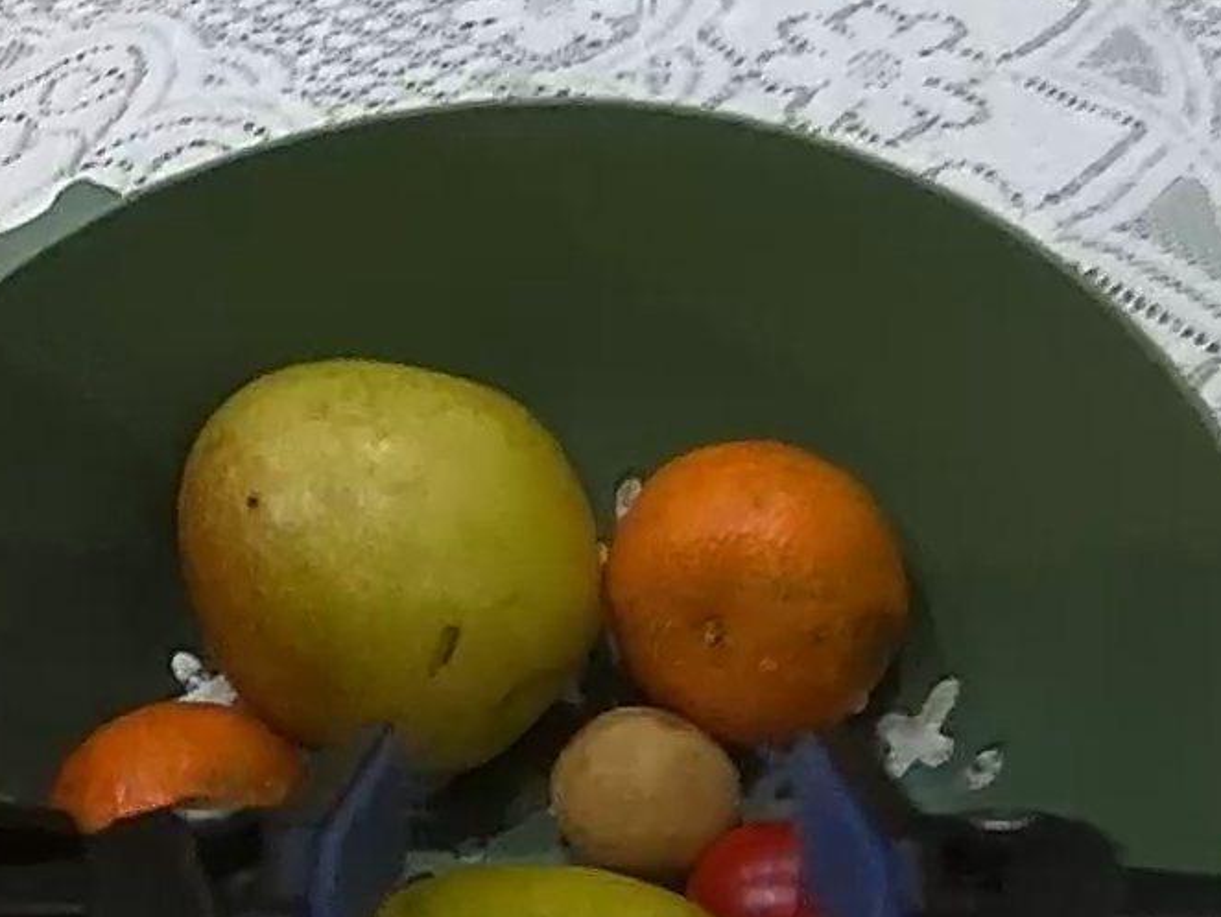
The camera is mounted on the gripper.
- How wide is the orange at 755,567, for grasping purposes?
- 4.6 centimetres
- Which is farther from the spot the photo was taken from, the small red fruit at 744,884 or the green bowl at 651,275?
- the green bowl
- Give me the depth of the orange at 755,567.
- 20.0 centimetres
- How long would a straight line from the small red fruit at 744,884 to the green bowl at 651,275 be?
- 9.6 centimetres
